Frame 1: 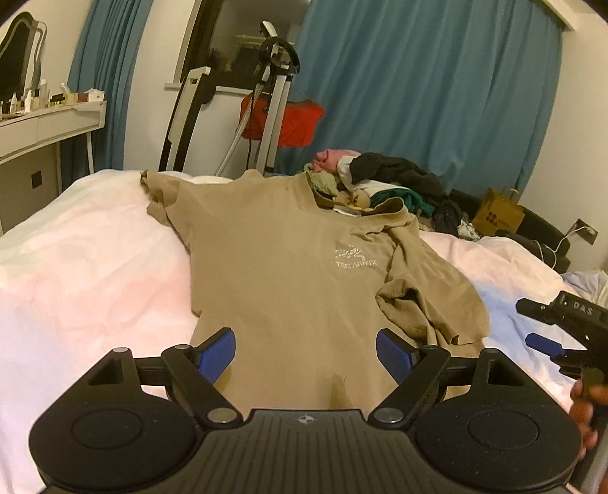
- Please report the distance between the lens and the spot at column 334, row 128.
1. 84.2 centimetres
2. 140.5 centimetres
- 2. 140.5 centimetres
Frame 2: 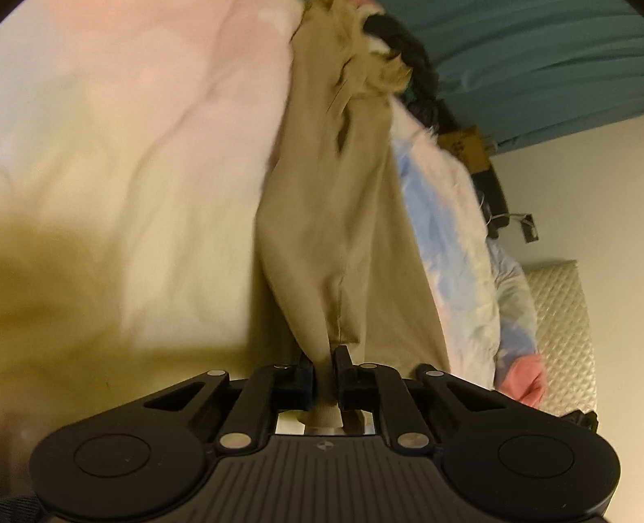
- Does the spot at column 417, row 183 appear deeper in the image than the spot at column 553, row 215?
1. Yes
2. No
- 2. No
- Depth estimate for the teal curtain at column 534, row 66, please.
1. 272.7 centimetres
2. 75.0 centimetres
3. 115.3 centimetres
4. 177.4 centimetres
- 3. 115.3 centimetres
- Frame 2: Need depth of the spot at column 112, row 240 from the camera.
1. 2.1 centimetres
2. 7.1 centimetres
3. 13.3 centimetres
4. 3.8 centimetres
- 3. 13.3 centimetres
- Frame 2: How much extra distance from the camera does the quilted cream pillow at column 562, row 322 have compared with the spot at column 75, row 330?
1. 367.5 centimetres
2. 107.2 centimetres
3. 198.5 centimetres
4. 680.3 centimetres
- 2. 107.2 centimetres
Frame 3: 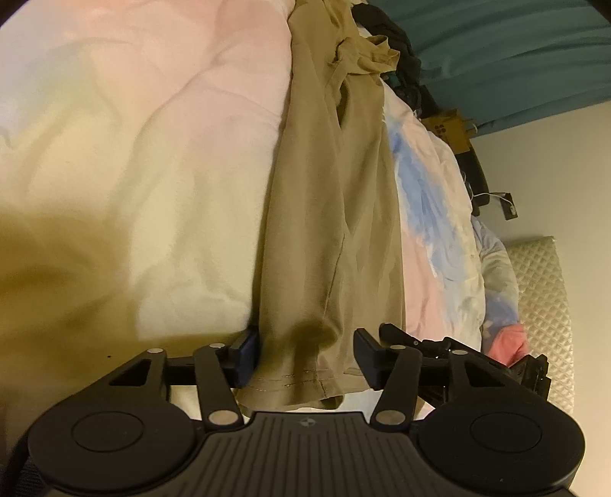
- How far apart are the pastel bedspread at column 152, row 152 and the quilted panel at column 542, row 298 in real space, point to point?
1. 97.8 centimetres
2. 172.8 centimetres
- 2. 172.8 centimetres
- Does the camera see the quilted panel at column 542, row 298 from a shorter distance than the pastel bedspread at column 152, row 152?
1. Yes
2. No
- 2. No
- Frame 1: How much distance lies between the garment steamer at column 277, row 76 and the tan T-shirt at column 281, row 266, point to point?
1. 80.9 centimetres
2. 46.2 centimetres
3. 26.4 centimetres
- 1. 80.9 centimetres
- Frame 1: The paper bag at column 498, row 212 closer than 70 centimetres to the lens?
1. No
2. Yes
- 1. No
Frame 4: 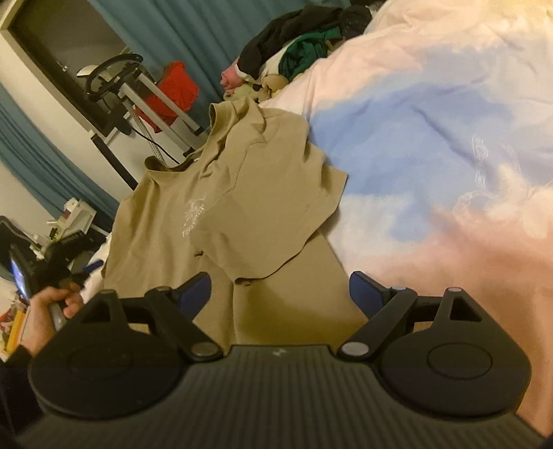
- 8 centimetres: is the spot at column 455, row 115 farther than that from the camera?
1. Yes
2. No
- 1. Yes
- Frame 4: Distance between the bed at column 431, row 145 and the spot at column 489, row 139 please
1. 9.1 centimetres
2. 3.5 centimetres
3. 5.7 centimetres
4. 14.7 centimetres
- 3. 5.7 centimetres
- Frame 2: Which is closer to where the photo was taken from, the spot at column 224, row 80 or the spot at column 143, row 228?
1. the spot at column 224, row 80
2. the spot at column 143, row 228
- 2. the spot at column 143, row 228
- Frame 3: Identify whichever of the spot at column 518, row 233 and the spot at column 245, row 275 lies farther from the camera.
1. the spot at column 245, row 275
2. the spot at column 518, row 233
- 2. the spot at column 518, row 233
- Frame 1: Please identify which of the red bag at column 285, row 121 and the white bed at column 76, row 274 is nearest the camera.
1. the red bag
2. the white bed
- 2. the white bed
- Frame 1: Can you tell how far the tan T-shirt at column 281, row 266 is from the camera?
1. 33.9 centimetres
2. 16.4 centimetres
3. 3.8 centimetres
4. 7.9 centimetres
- 1. 33.9 centimetres
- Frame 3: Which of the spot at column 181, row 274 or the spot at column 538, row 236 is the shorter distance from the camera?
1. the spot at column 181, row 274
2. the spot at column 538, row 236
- 1. the spot at column 181, row 274
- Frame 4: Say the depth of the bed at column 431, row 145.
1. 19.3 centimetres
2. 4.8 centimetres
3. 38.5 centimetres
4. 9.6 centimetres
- 1. 19.3 centimetres
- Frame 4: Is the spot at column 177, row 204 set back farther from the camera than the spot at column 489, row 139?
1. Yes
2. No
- 1. Yes
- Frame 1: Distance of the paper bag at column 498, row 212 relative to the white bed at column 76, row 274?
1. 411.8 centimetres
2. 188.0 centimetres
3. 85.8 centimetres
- 2. 188.0 centimetres
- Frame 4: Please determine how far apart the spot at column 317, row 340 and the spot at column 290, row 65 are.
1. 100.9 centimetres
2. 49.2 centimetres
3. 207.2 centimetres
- 1. 100.9 centimetres
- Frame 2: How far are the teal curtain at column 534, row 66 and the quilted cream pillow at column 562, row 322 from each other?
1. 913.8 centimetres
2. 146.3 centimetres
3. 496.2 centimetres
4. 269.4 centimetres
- 2. 146.3 centimetres
